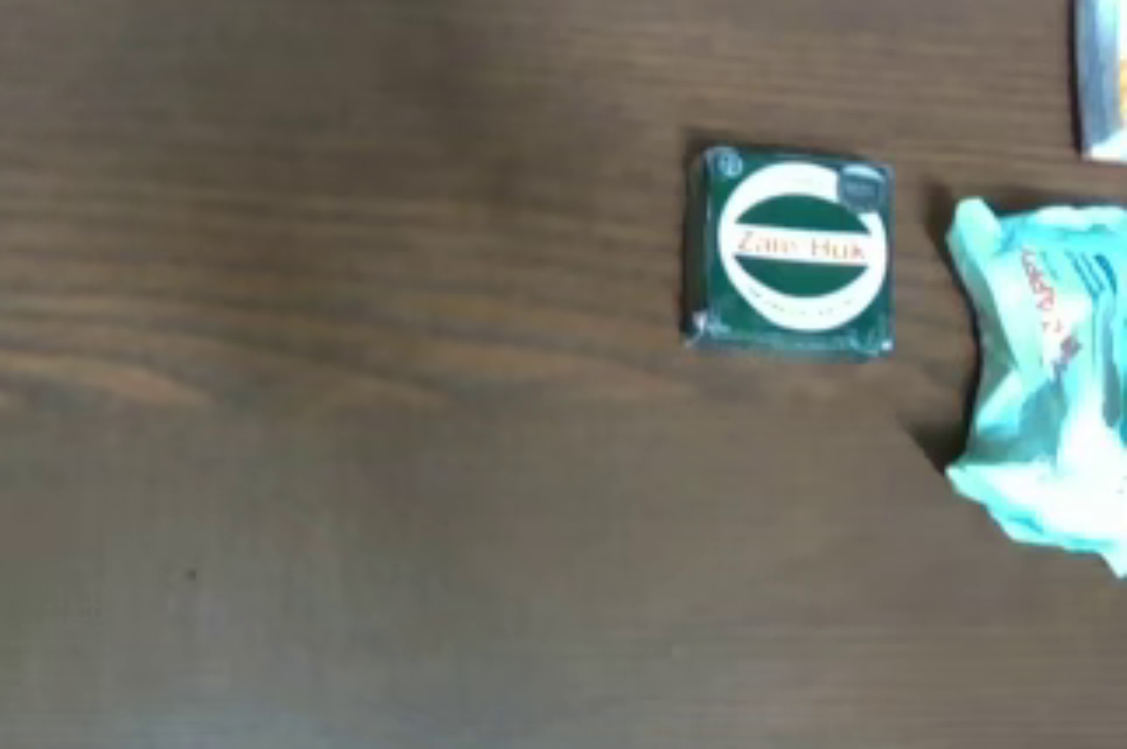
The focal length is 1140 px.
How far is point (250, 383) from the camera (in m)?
0.370
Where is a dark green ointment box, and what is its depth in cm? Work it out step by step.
Pixel: (785, 292)
Endpoints: (687, 253), (887, 253)
Span in the image = 887 - 687 = 200 px
Real span ≈ 6.5 cm
Depth = focal length · real span / span in the image = 1140 · 6.5 / 200 = 37.0 cm
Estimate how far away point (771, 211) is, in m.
0.370
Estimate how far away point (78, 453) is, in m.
0.361
